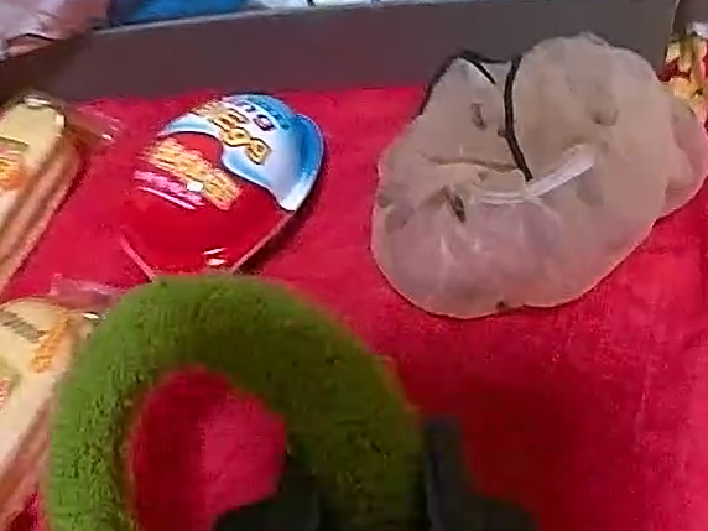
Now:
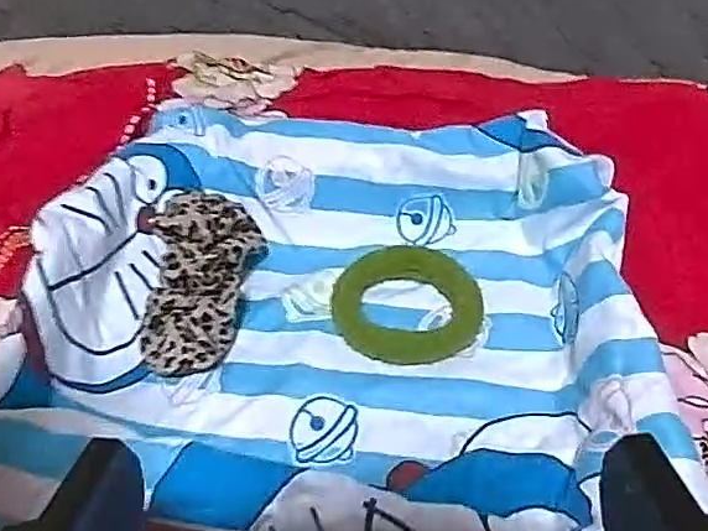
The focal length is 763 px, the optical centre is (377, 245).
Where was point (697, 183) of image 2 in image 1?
out of view
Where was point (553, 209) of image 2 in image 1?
out of view
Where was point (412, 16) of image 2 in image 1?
out of view
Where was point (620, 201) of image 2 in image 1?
out of view
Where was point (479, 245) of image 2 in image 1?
out of view
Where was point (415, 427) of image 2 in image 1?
out of view
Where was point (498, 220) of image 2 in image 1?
out of view
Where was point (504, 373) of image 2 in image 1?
out of view
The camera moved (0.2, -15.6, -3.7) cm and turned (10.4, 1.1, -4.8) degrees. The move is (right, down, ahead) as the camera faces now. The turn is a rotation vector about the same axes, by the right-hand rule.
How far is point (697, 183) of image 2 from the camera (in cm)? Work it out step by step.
In image 1: out of view, so can't triangulate
Estimated depth ≈ 46.9 cm
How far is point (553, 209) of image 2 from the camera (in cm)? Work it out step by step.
In image 1: out of view, so can't triangulate
Estimated depth ≈ 41.7 cm
